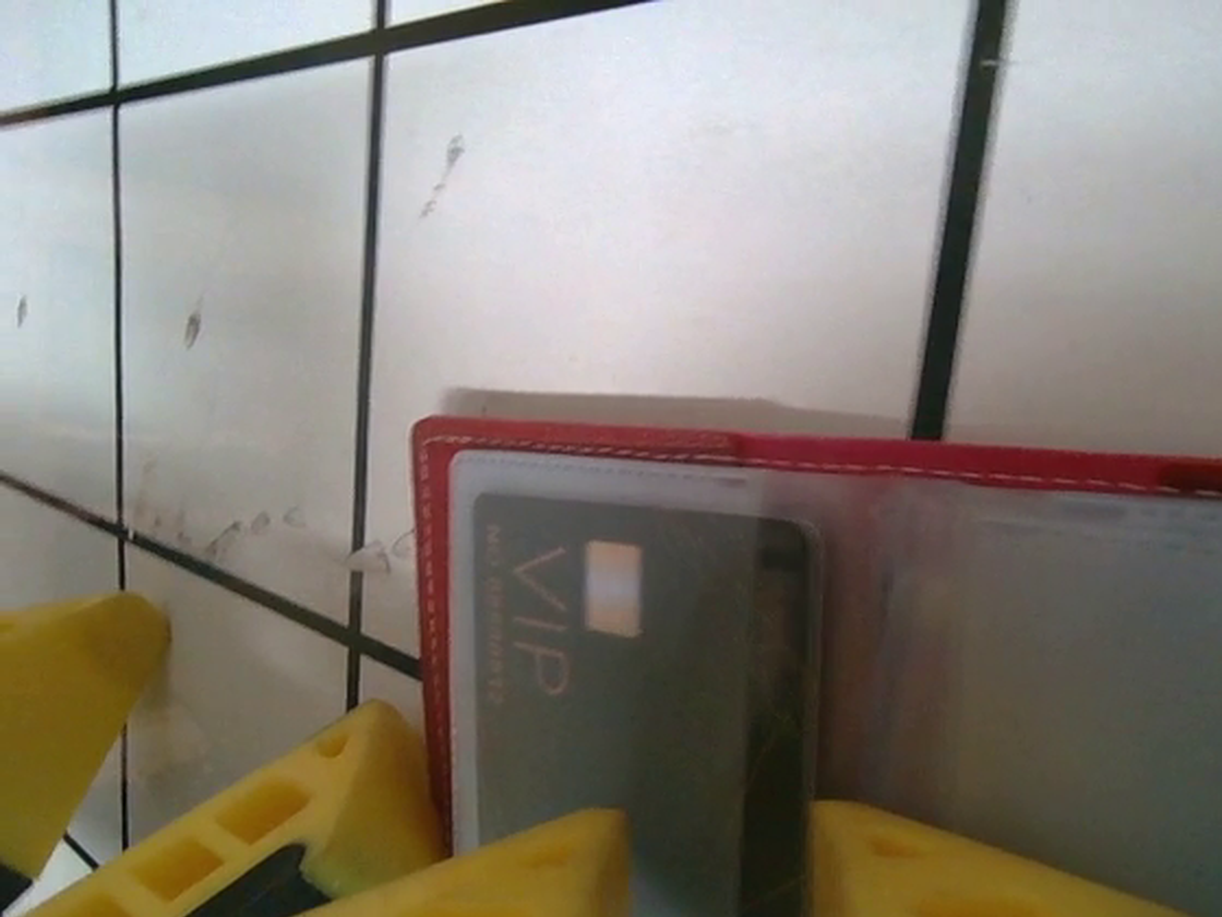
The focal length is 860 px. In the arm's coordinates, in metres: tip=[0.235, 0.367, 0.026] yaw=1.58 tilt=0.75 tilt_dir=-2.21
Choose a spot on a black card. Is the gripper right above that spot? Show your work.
Black card: at (657, 699)
Spot straight below the gripper: (764, 824)
Gap right in the image: about -0.014 m
Gap up in the image: about 0.014 m
Image right, in the arm's axes = (cos(yaw), sin(yaw)) = (cos(1.58), sin(1.58)) = (-0.009, 1.000)
Image up, in the arm's axes = (-sin(yaw), cos(yaw)) = (-1.000, -0.009)
Move = gap right * image right + gap up * image up = -0.014 * (-0.009, 1.000) + 0.014 * (-1.000, -0.009) = (-0.014, -0.014) m
Target = tip + move = (0.235, 0.367) + (-0.014, -0.014) = (0.221, 0.353) m
Distance to move = sqrt((-0.014)^2 + (-0.014)^2) = 0.01980 m
Lined up (within 0.02 m)? 0.01980 < 0.02, so yes
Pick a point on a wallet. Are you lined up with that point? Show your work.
Wallet: at (657, 442)
Spot straight below the gripper: (764, 824)
Gap right in the image: about -0.015 m
Gap up in the image: about 0.045 m
Image right, in the arm's axes = (cos(yaw), sin(yaw)) = (cos(1.58), sin(1.58)) = (-0.009, 1.000)
Image up, in the arm's axes = (-sin(yaw), cos(yaw)) = (-1.000, -0.009)
Move = gap right * image right + gap up * image up = -0.015 * (-0.009, 1.000) + 0.045 * (-1.000, -0.009) = (-0.045, -0.015) m
Target = tip + move = (0.235, 0.367) + (-0.045, -0.015) = (0.190, 0.352) m
Distance to move = sqrt((-0.045)^2 + (-0.015)^2) = 0.047 m
Lined up (within 0.02 m)? 0.047 >= 0.02, so no
